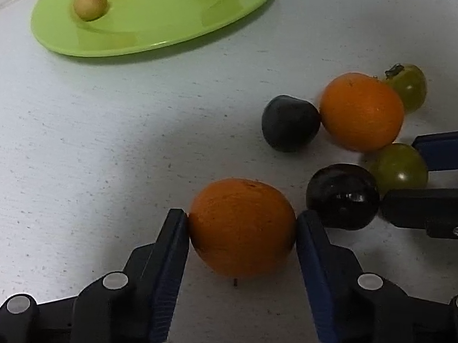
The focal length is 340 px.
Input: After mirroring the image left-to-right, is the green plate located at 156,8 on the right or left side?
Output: right
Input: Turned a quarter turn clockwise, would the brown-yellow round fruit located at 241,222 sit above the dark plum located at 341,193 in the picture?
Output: yes
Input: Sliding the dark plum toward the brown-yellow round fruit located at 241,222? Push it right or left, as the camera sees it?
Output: left
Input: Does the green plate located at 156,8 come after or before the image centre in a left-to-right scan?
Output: before
